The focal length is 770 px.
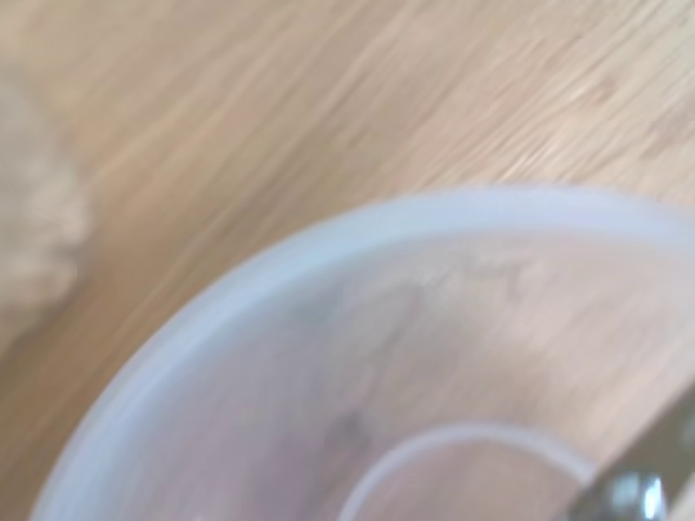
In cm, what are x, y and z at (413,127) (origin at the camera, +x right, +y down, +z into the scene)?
(1.8, -3.6, 21.2)

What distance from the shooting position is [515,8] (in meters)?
0.214

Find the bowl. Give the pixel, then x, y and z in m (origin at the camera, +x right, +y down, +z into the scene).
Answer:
(337, 382), at (-0.003, 0.032, 0.201)

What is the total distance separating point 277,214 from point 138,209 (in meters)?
0.040

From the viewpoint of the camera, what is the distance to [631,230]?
0.198 meters

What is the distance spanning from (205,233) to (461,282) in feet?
0.236

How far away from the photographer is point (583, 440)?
194 millimetres

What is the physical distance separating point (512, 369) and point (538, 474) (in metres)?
0.026

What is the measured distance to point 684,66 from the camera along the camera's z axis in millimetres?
206

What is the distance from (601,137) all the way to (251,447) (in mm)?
123

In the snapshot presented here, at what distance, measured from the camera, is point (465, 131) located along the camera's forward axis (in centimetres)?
21.1

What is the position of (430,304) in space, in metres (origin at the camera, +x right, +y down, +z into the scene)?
(0.022, 0.011, 0.201)

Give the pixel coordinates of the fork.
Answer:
(653, 484)

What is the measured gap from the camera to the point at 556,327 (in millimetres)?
198

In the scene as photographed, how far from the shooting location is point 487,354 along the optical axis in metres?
0.199

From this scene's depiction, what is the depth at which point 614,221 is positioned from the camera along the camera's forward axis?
7.82 inches
